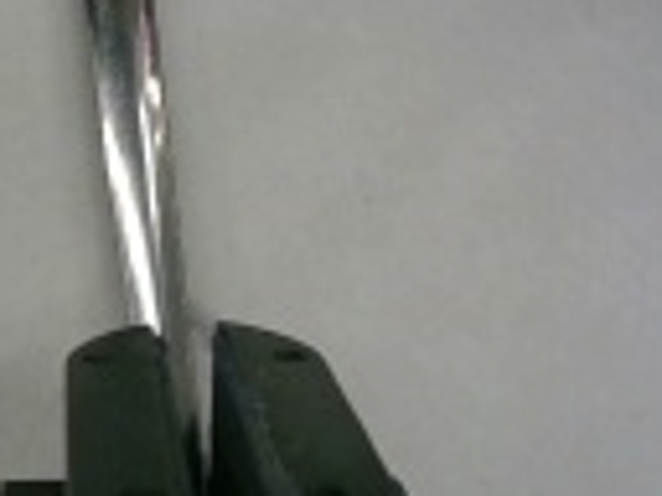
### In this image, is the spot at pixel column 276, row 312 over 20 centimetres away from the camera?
no

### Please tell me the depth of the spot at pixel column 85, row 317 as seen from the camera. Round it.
Roughly 12 centimetres from the viewpoint.

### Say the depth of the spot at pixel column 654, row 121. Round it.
That's 16 centimetres.

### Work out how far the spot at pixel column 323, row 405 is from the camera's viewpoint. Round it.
I'd estimate 9 centimetres.

